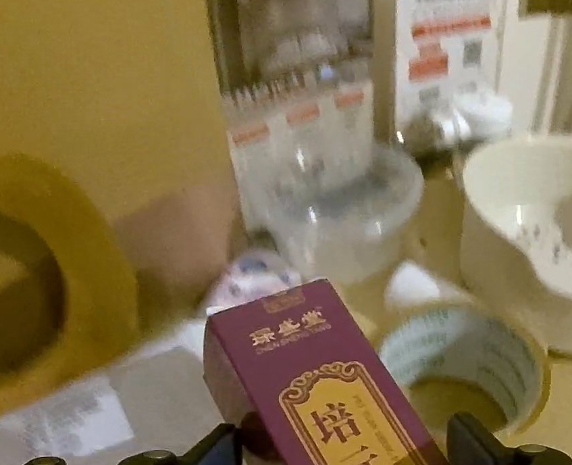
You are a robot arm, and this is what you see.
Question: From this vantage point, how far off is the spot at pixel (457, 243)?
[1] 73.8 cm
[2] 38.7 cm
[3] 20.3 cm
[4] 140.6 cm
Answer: 2

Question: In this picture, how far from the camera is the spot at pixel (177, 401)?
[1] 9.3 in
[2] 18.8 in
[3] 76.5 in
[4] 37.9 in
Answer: 1

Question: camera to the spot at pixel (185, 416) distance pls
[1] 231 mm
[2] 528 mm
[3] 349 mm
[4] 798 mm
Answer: 1

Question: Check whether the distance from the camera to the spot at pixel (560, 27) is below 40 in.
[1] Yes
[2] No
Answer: 1

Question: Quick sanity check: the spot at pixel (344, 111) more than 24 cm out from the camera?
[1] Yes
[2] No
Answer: 1

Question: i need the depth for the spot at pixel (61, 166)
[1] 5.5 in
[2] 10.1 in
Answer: 2

